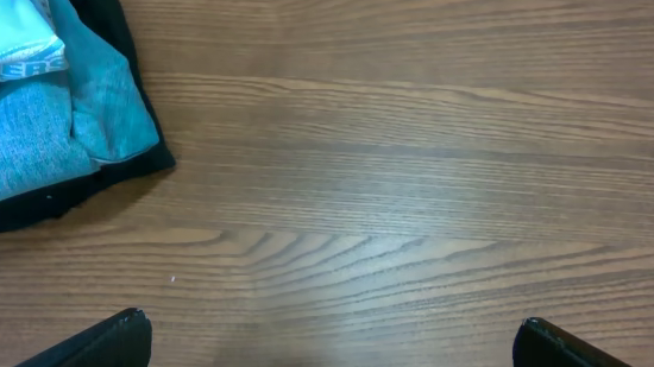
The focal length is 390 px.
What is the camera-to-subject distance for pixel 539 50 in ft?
1.386

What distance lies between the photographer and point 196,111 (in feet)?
1.276

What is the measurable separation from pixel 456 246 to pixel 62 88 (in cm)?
33.2

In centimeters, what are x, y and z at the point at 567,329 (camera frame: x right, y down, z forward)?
(21.3, 13.0, 33.1)

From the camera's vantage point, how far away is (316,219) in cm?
35.8

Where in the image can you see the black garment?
[132,62]

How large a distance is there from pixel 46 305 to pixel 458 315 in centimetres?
35.5

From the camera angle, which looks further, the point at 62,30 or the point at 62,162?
the point at 62,30

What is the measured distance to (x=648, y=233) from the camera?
1.183 ft

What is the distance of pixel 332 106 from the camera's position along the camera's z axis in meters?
0.394

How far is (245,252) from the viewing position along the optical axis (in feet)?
1.137

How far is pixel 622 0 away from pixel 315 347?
0.517m

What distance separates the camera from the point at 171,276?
338 mm

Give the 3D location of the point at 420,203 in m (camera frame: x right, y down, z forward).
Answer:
(0.088, 0.019, 0.365)

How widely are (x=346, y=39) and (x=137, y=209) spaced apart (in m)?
0.272

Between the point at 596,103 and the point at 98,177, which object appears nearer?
the point at 98,177

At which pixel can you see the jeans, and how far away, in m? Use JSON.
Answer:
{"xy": [25, 146], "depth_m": 0.239}

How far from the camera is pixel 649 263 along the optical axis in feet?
1.153

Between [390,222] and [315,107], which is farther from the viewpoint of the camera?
[315,107]
